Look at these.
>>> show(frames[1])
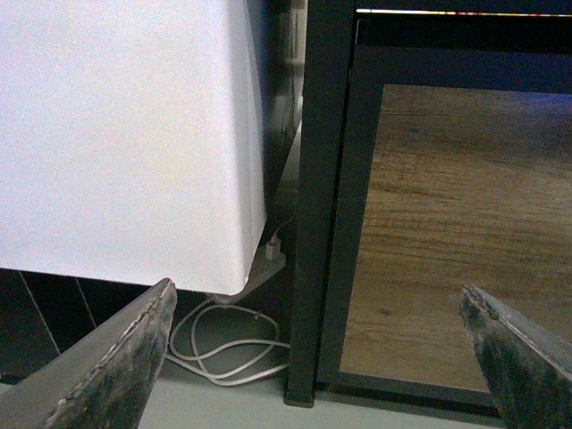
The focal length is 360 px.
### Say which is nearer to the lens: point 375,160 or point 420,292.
Point 375,160.

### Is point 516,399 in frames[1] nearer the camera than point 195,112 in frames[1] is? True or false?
True.

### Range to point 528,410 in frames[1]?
Around 7.6 cm.

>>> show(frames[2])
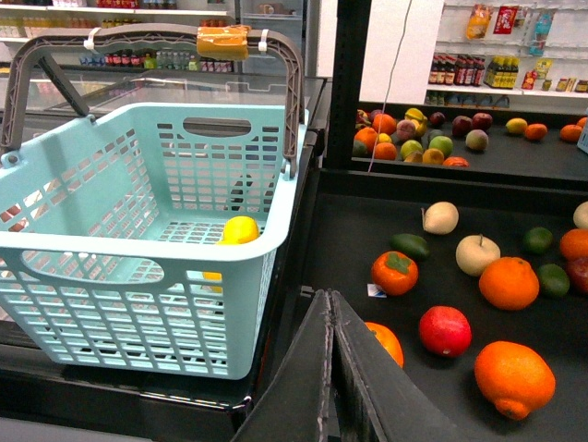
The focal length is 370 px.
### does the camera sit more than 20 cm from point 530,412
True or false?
True.

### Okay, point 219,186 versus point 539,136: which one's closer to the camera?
Point 219,186.

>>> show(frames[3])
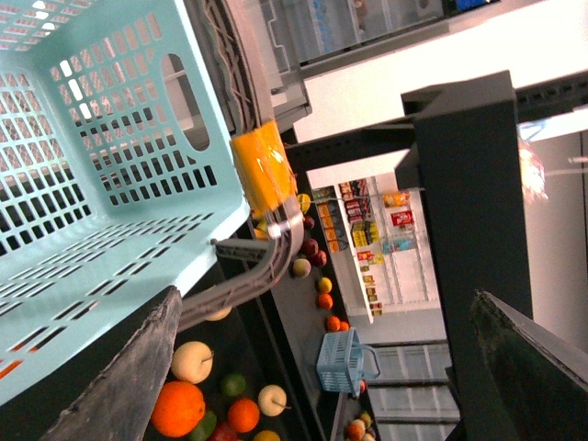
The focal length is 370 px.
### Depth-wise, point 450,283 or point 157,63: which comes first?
Point 157,63.

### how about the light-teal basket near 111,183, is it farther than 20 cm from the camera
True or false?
True.

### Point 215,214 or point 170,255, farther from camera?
Point 215,214.

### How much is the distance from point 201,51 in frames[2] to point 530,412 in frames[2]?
Around 59.9 cm.

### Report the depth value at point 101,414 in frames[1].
Around 6.8 cm.

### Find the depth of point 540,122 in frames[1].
Around 30.5 cm.

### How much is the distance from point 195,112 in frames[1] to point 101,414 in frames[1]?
Around 22.7 cm.

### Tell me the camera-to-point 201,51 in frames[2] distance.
Around 32.5 cm.

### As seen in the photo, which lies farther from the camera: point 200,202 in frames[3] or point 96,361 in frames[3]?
Point 200,202 in frames[3].

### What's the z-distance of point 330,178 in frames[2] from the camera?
Around 101.6 cm.

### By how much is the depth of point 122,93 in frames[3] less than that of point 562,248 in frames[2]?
43.4 cm.

